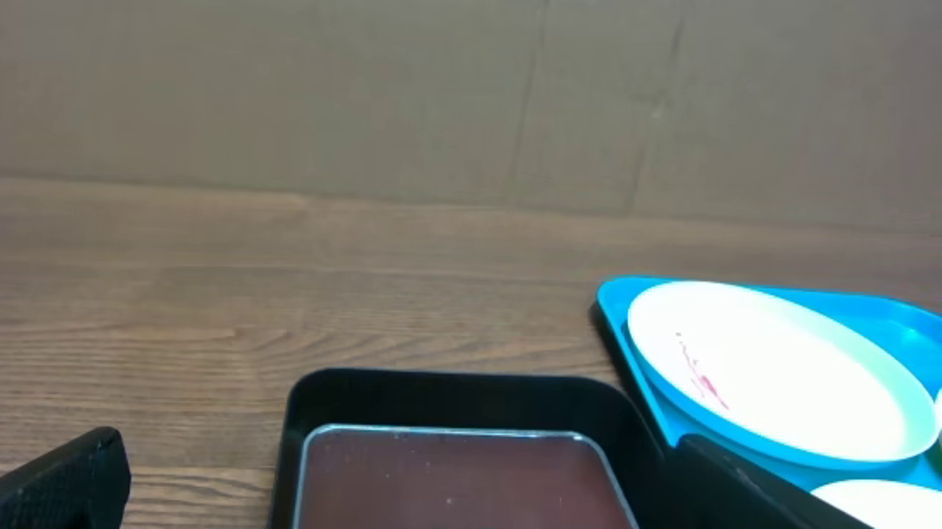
Does the white plate at (x=898, y=507) sit on the left-hand side of the gripper in this picture? Yes or no?
no
Teleop check — nudging the hand 9 cm forward, would it still be short of the white plate at (x=898, y=507)? Yes or no?
yes
The white plate at (x=898, y=507): how far above or below the gripper axis, as the wrist camera sees it, in cm? Count down as positive.
16.6
